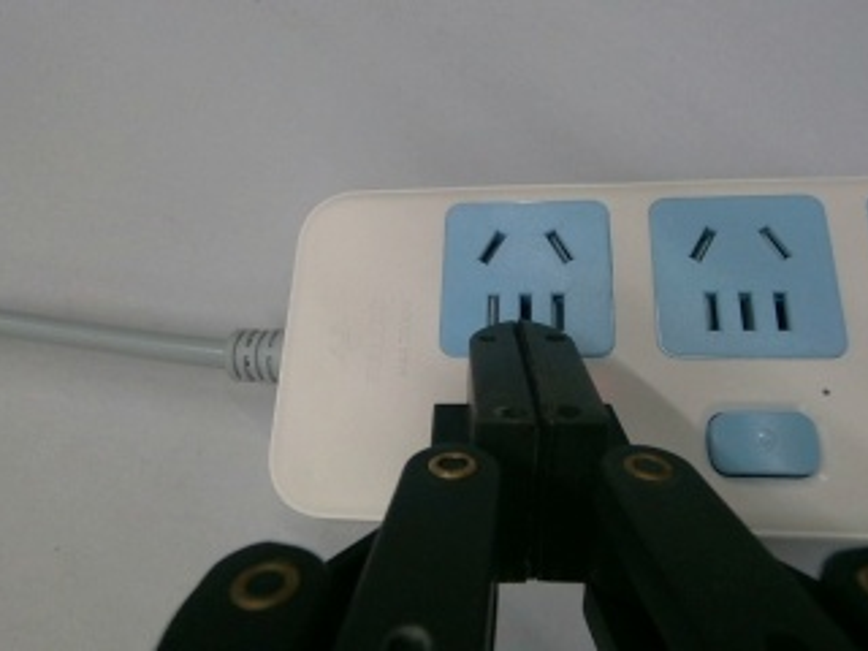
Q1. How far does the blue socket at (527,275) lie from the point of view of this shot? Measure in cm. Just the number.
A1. 11.7

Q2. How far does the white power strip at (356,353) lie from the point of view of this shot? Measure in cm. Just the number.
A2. 11.7

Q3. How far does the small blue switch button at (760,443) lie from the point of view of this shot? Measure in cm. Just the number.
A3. 10.1

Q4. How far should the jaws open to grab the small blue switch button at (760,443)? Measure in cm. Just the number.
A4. 1.1

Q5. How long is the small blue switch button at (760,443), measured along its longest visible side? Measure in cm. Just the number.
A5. 1.8

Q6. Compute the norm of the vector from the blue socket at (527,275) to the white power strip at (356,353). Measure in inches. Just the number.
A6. 1.5

